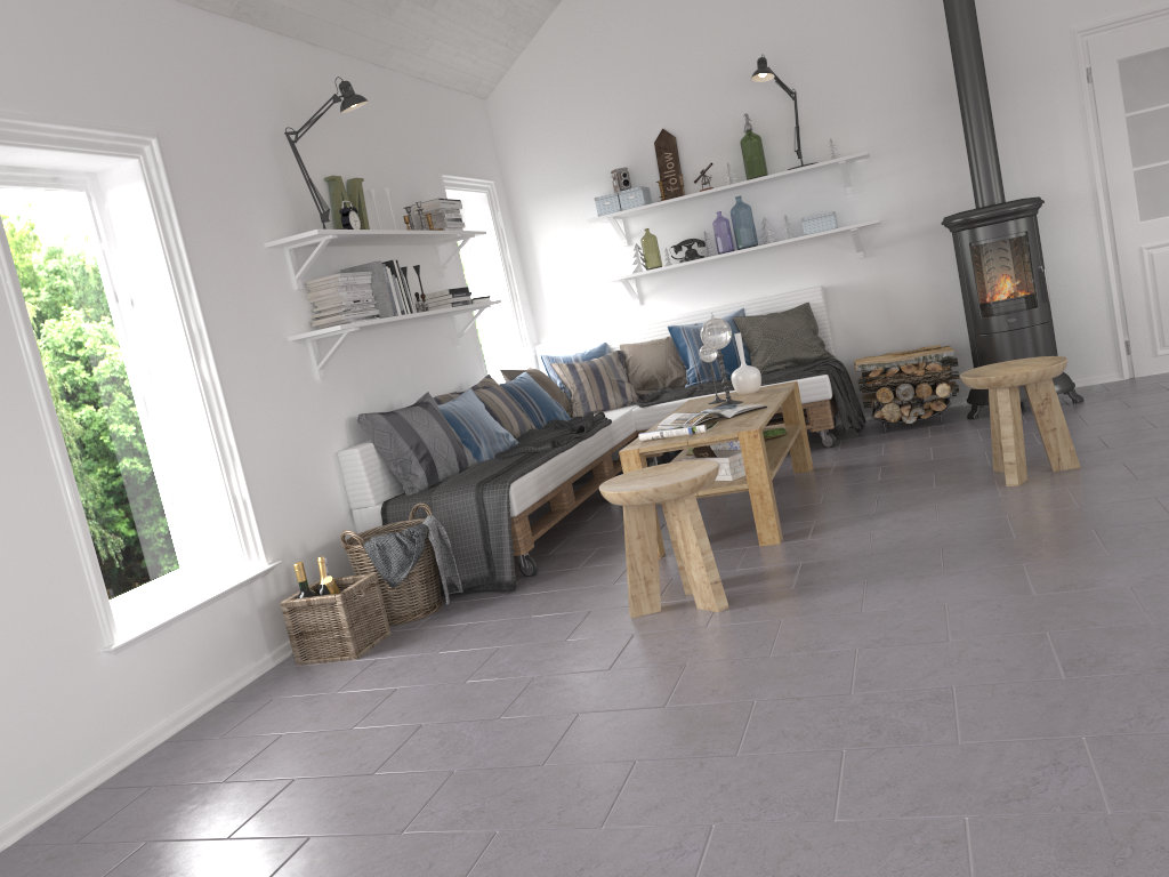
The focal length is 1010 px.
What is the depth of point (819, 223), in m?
6.327
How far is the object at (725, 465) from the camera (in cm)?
442.3
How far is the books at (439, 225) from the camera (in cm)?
575.0
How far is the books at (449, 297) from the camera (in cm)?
564.9
